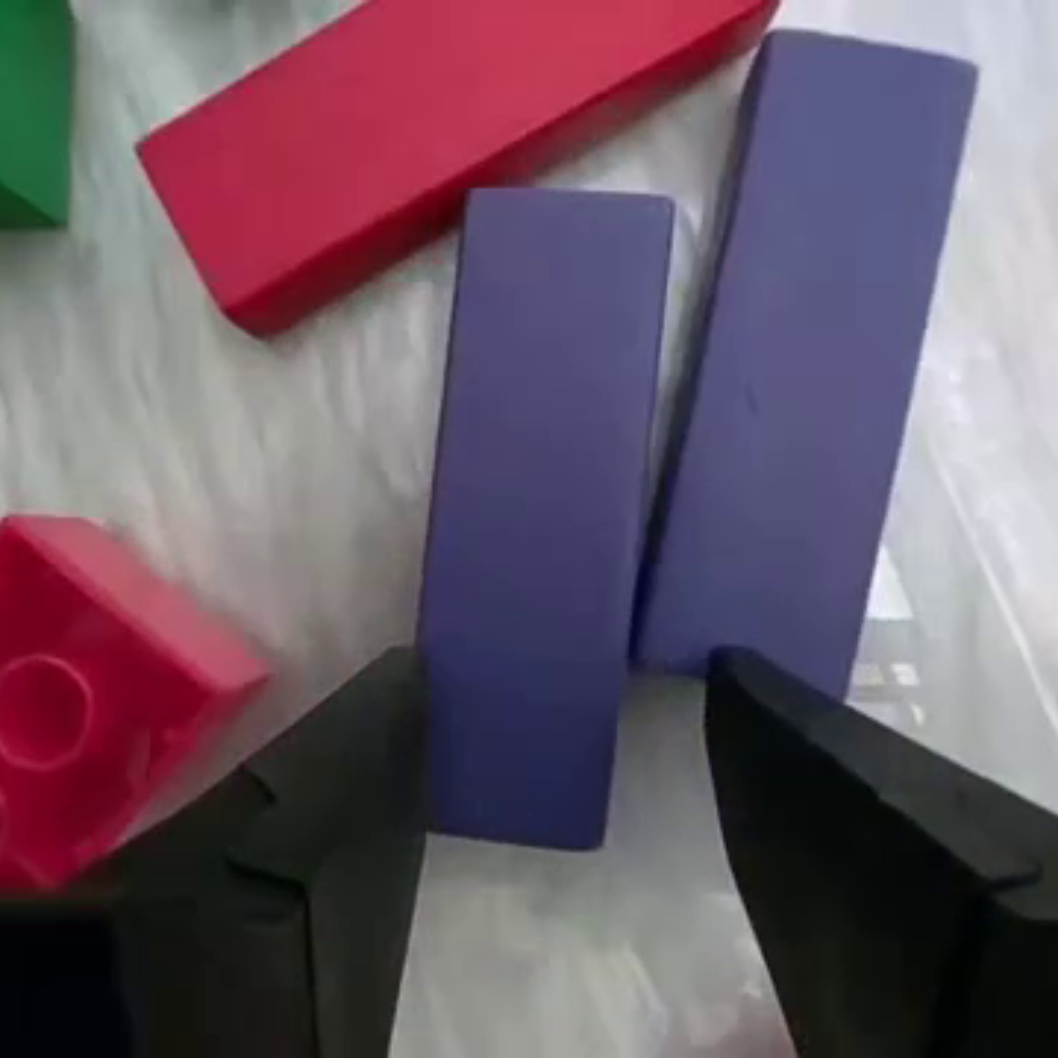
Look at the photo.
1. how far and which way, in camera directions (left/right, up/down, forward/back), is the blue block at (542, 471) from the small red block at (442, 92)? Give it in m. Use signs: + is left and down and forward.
[-0.011, 0.044, -0.003]
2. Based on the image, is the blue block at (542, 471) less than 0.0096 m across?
no
